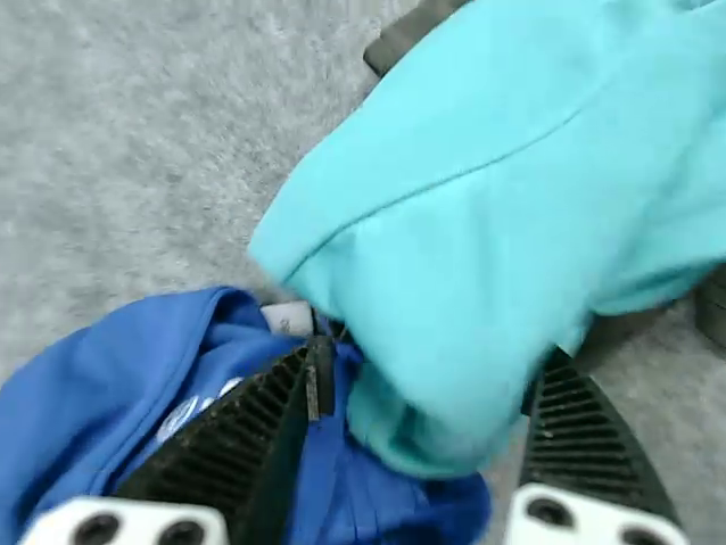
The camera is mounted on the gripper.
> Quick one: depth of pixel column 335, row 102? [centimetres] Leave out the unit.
16.3
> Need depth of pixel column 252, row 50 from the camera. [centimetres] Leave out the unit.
16.2
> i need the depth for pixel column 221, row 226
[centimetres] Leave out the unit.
16.6
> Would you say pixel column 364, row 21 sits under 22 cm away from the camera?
yes
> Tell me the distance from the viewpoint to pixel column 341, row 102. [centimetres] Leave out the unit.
16.3
